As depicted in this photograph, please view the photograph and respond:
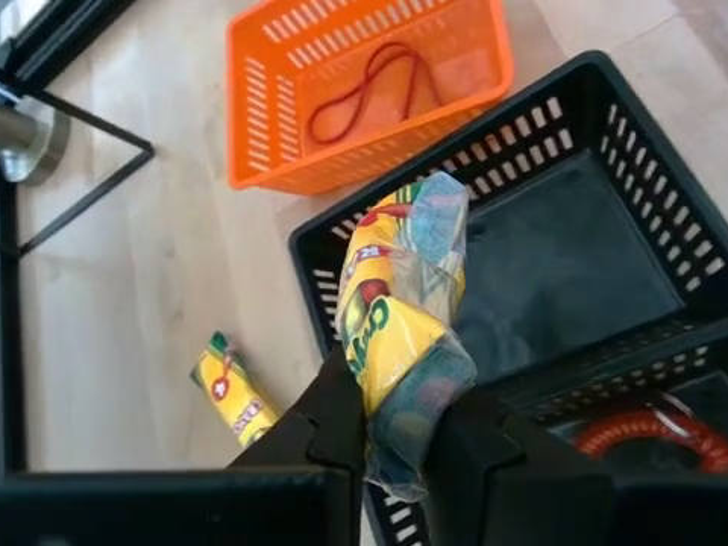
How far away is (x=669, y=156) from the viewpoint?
174mm

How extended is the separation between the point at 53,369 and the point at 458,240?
0.42m

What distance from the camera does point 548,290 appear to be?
0.765 ft

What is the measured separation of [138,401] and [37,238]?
22.3 centimetres

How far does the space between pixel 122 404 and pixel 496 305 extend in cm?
28.5

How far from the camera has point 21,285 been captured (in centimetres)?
45.7

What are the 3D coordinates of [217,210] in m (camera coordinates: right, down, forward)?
(-0.106, -0.045, 0.348)

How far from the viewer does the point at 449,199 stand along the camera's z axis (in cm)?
13.8

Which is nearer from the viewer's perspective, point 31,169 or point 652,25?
point 652,25

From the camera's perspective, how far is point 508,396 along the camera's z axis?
188mm

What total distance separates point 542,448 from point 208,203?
0.33 meters

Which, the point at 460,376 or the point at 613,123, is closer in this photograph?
the point at 460,376

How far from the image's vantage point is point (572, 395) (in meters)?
0.18

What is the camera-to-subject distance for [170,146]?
0.39 meters

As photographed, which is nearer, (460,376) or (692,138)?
(460,376)

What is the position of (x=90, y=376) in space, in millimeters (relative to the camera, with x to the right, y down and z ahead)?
(-222, 84, 383)

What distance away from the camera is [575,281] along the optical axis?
22.8cm
